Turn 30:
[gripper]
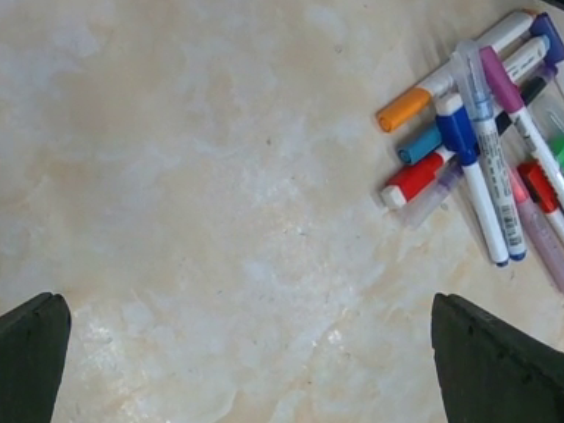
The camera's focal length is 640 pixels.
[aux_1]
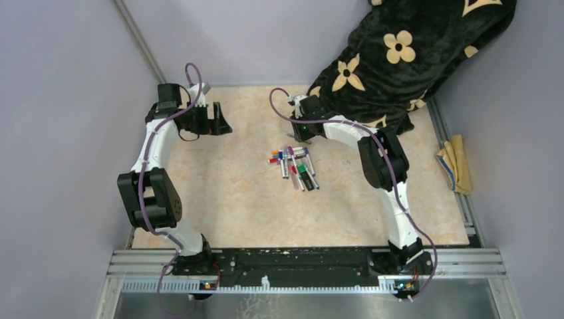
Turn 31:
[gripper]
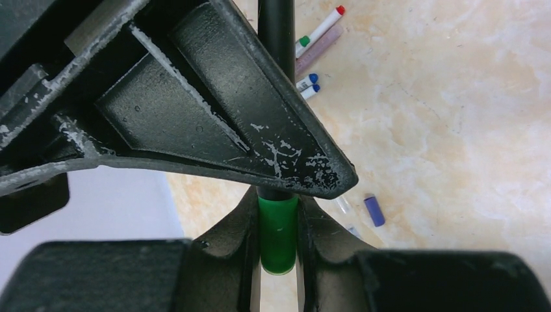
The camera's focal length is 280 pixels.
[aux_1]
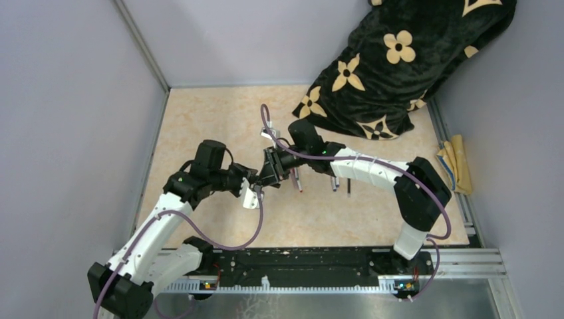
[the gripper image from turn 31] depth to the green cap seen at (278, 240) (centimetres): 10.8
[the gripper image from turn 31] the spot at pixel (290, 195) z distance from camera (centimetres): 10.8
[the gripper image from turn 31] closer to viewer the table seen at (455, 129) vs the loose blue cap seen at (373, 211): table
